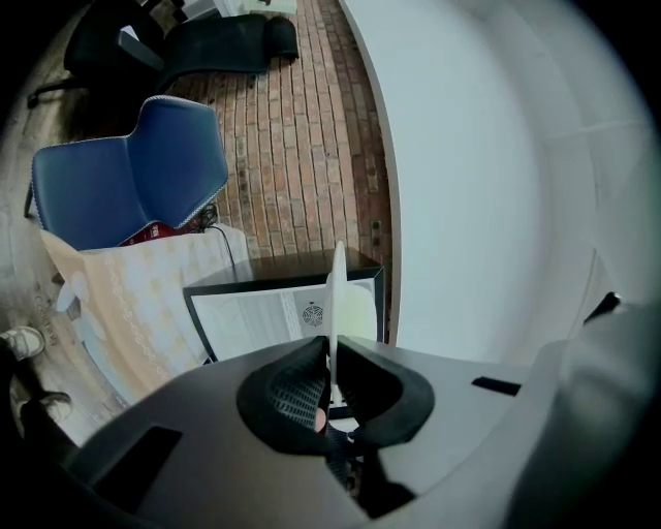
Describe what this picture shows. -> A gripper holds a thin white object above a black-edged box or tray, with a patterned cloth, a blue chair, a brick surface and a large white surface around it.
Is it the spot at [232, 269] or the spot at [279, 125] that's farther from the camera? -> The spot at [279, 125] is more distant.
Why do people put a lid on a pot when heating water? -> A lid keeps the heat in, so the water boils faster.
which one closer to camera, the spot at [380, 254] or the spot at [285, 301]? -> I'd say the spot at [285, 301].
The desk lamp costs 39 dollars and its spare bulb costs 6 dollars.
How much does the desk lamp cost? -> 39 dollars
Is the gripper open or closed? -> It is closed around a thin white object.
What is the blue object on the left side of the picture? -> A chair
